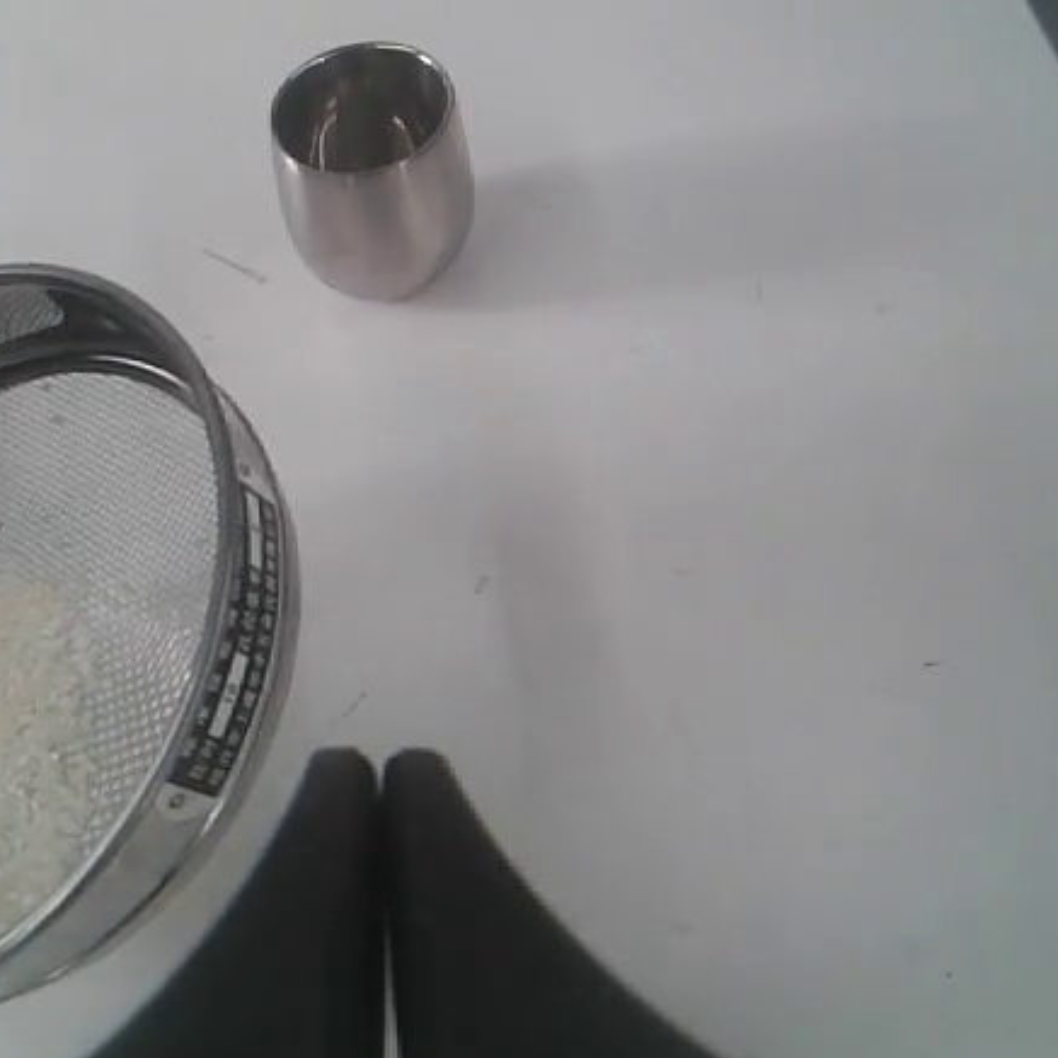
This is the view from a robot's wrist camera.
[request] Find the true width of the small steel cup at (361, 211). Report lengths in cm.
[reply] Approx. 7.1 cm
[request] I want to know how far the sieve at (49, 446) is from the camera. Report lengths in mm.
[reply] Approx. 321 mm
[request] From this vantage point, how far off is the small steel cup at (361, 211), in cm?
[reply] Approx. 42.9 cm
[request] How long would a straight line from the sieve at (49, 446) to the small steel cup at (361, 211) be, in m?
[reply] Approx. 0.165 m
